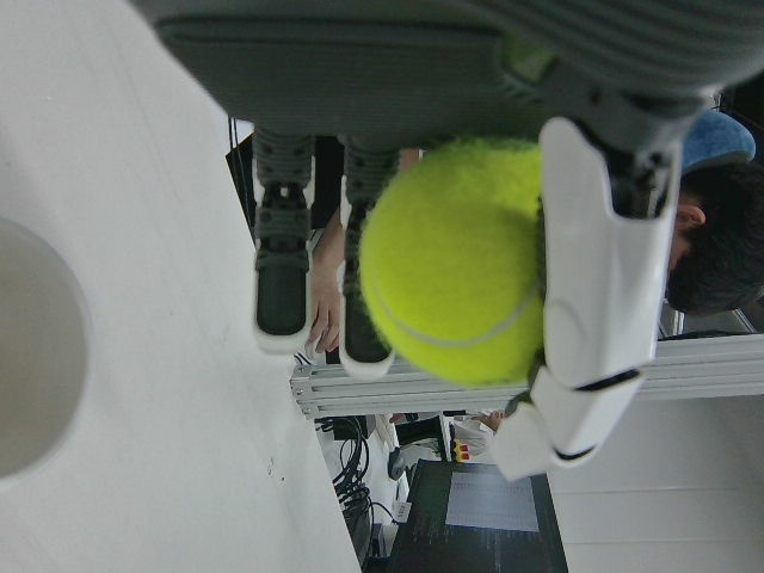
Does a 2 in opening suffice to grasp the yellow-green tennis ball at (449, 273) across its width? Answer in JSON. Answer: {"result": true}
